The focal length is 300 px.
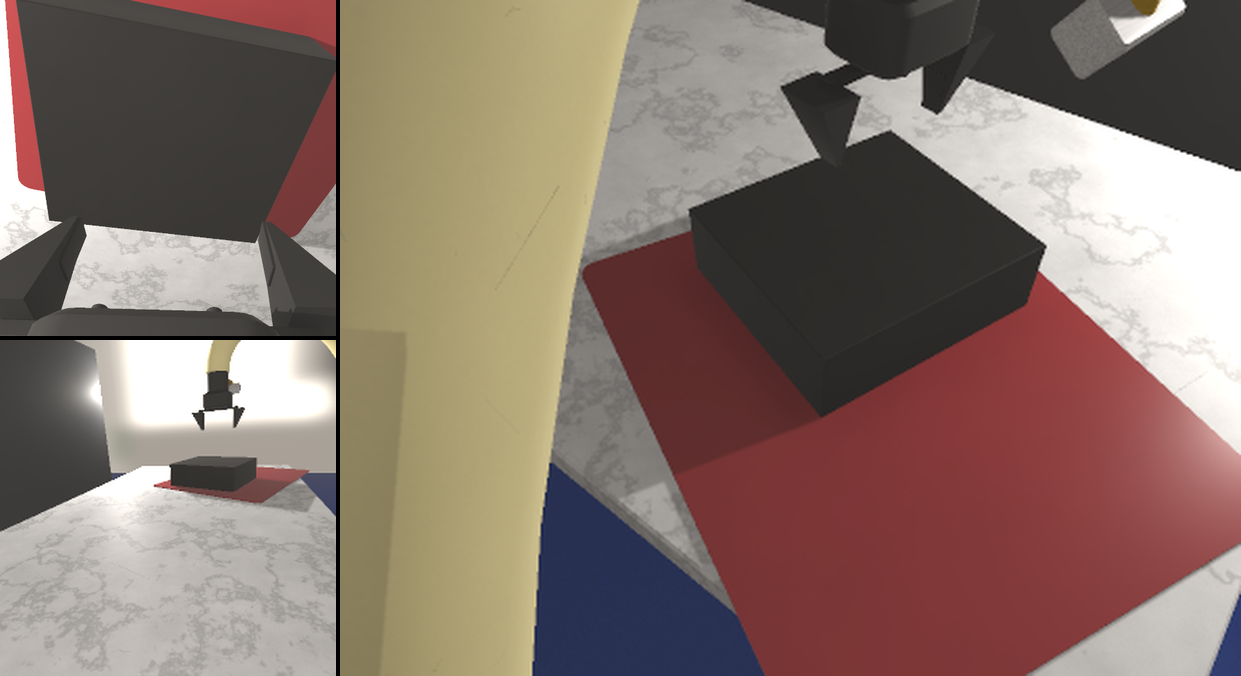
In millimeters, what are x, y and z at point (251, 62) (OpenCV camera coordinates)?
(50, -64, 177)

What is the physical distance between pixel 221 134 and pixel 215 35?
0.064 metres

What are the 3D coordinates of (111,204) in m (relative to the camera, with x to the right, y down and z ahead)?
(-0.046, 0.030, 0.255)

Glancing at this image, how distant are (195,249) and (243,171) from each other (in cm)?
18.9

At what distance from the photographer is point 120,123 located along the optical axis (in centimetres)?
20.9

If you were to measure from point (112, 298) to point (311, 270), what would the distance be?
0.411m

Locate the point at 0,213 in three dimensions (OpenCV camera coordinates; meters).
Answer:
(-0.189, 0.051, 0.360)

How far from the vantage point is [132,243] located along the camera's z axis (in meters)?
0.382

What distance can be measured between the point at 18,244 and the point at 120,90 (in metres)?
0.289

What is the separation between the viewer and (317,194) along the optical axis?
315mm

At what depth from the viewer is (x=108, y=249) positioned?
1.286 ft

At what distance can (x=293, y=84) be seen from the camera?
0.603 feet

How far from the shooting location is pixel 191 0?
21.4 cm

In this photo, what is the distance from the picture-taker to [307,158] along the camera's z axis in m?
0.288

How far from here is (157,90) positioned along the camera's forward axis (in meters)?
0.192

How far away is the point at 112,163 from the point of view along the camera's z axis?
229 mm
